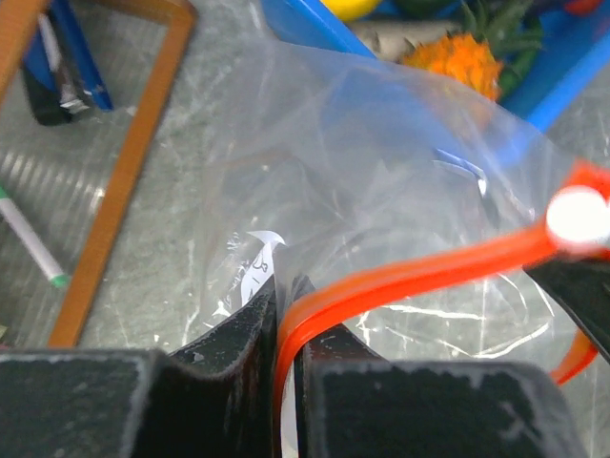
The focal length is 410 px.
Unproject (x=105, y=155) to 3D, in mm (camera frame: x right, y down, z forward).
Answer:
(-193, -71, 396)

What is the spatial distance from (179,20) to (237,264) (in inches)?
9.68

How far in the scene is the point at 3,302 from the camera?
14.15 inches

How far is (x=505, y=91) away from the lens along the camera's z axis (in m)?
0.413

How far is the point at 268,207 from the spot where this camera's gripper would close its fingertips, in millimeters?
254

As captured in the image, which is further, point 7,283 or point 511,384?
point 7,283

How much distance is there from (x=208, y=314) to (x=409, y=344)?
0.196 meters

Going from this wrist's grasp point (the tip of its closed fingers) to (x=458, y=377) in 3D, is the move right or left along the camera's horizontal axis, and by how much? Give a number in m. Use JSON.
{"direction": "right", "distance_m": 0.018}

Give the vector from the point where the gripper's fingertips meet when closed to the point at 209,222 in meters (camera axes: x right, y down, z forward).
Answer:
(-0.087, -0.024, 0.250)

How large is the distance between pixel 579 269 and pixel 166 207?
0.336 metres

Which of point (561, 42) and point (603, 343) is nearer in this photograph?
point (603, 343)

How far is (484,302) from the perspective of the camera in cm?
41.5

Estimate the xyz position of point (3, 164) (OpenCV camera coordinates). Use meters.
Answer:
(-0.283, -0.060, 0.384)

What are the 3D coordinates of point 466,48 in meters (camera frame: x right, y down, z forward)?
(0.137, -0.153, 0.346)

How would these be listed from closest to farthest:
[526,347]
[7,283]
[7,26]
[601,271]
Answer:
1. [601,271]
2. [7,26]
3. [7,283]
4. [526,347]

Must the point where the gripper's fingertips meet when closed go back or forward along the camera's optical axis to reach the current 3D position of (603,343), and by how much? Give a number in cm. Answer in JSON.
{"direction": "forward", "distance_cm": 4.6}

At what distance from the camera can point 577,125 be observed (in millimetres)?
460

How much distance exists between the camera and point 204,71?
0.424 metres

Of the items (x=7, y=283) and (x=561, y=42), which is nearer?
(x=7, y=283)

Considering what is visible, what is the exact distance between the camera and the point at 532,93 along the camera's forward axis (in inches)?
14.19

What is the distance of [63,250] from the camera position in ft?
1.243

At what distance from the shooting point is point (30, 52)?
1.196ft

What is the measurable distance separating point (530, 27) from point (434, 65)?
16.8 cm

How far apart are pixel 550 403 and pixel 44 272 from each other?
1.393ft

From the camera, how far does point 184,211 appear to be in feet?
1.307

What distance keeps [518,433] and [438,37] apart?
460mm

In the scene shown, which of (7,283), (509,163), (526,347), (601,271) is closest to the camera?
(601,271)
